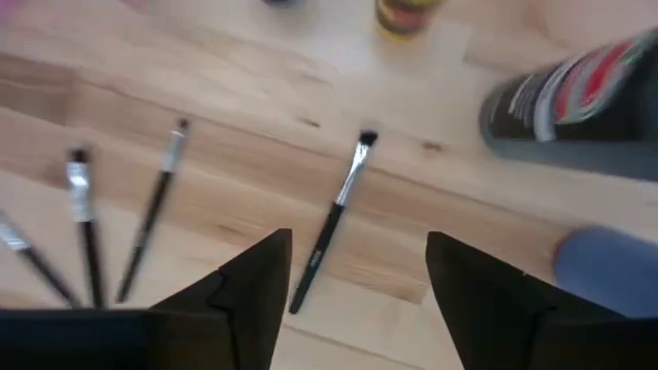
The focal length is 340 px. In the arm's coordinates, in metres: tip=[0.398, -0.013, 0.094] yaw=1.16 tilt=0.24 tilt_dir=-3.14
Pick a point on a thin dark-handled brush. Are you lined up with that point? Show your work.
Thin dark-handled brush: pixel (331, 220)
Spot straight below the gripper: (363, 191)
Error right in the image ≈ -0.021 m
Error up in the image ≈ -0.019 m
Image right, in the arm's axes = (cos(yaw), sin(yaw)) = (cos(1.16), sin(1.16)) = (0.399, 0.917)
Image up, in the arm's axes = (-sin(yaw), cos(yaw)) = (-0.917, 0.399)
Move = error right · image right + error up · image up = -0.021 · (0.399, 0.917) + (-0.019) · (-0.917, 0.399) = (0.009, -0.027) m
Target = tip + move = (0.398, -0.013) + (0.009, -0.027) = (0.407, -0.040) m
Distance to move = √(0.009² + (-0.027)²) = 0.028 m
Lined up (within 0.02 m)? 0.028 ≥ 0.02, so no
